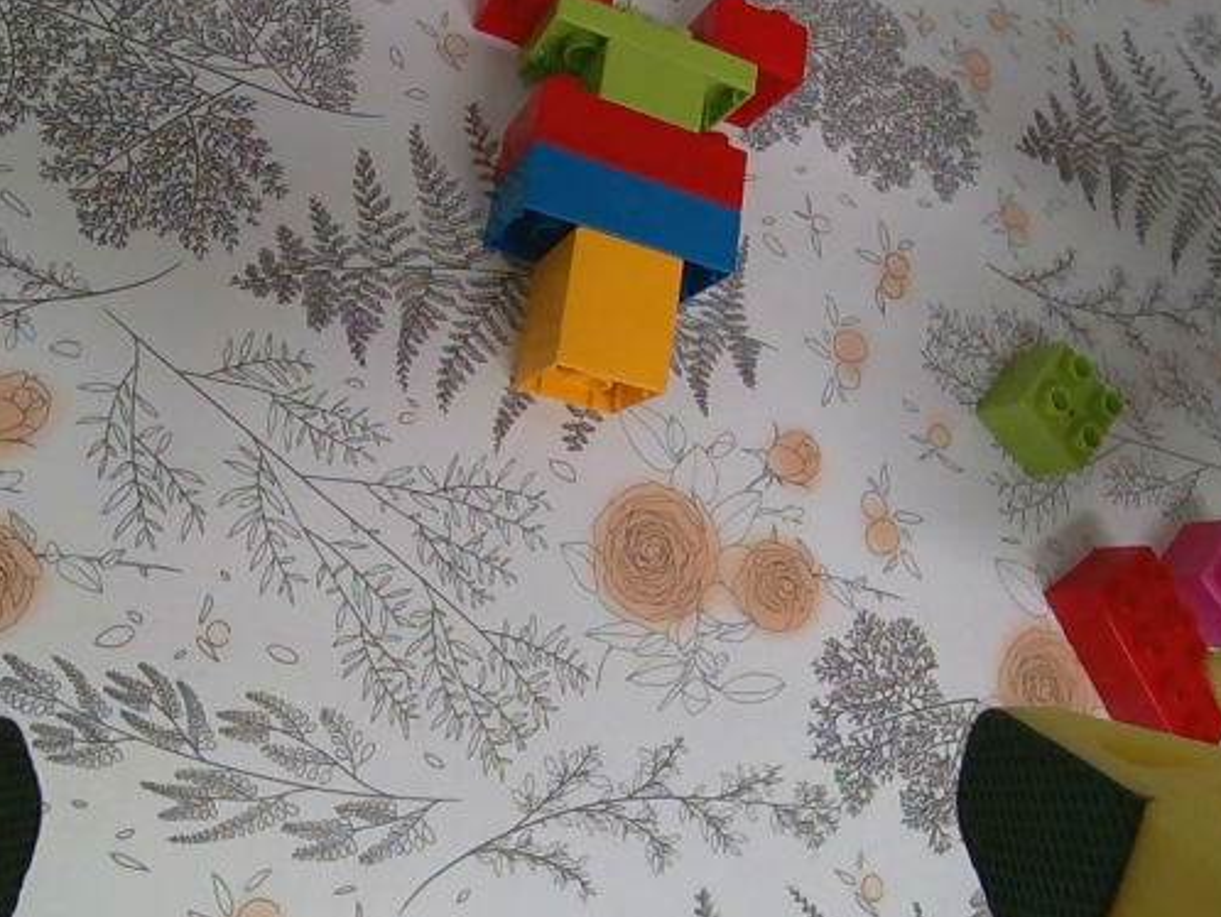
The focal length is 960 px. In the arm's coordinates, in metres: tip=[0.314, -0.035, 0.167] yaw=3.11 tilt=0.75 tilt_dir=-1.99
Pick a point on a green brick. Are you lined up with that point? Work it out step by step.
Green brick: at (1048, 408)
Spot straight below the gripper: (285, 688)
Offset right in the picture ≈ 0.232 m
Offset up in the picture ≈ 0.080 m
Picture right, in the arm's axes = (cos(yaw), sin(yaw)) = (cos(3.11), sin(3.11)) = (-1.000, 0.032)
Picture up, in the arm's axes = (-sin(yaw), cos(yaw)) = (-0.032, -1.000)
Move = offset right × picture right + offset up × picture up = 0.232 × (-1.000, 0.032) + 0.080 × (-0.032, -1.000) = (-0.235, -0.073) m
Target = tip + move = (0.314, -0.035) + (-0.235, -0.073) = (0.079, -0.108) m
Distance to move = √((-0.235)² + (-0.073)²) = 0.246 m
Lined up (within 0.02 m)? 0.246 ≥ 0.02, so no
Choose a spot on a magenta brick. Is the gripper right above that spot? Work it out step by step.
Magenta brick: at (1207, 555)
Spot straight below the gripper: (285, 688)
Offset right in the picture ≈ 0.303 m
Offset up in the picture ≈ 0.036 m
Picture right, in the arm's axes = (cos(yaw), sin(yaw)) = (cos(3.11), sin(3.11)) = (-1.000, 0.032)
Picture up, in the arm's axes = (-sin(yaw), cos(yaw)) = (-0.032, -1.000)
Move = offset right × picture right + offset up × picture up = 0.303 × (-1.000, 0.032) + 0.036 × (-0.032, -1.000) = (-0.304, -0.026) m
Target = tip + move = (0.314, -0.035) + (-0.304, -0.026) = (0.010, -0.061) m
Distance to move = √((-0.304)² + (-0.026)²) = 0.305 m
Lined up (within 0.02 m)? 0.305 ≥ 0.02, so no
